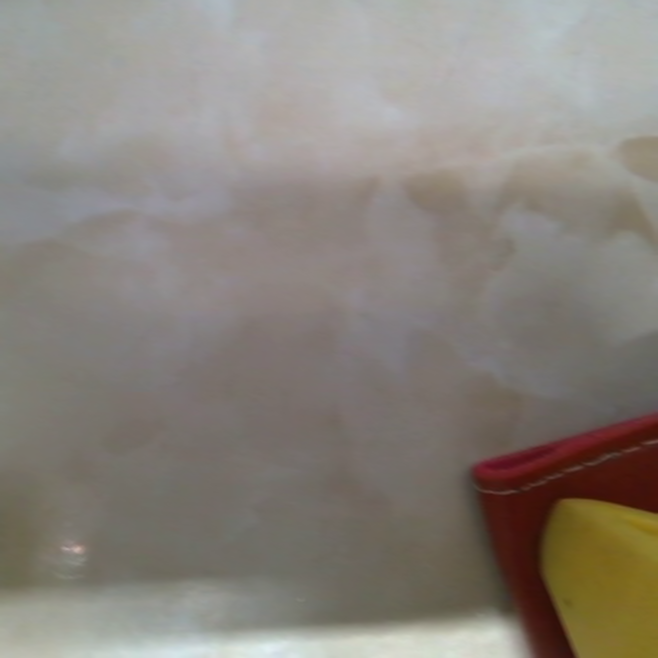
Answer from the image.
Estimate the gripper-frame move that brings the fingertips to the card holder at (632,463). right by 2.4 in, up by 0.4 in and forward by 0.1 in
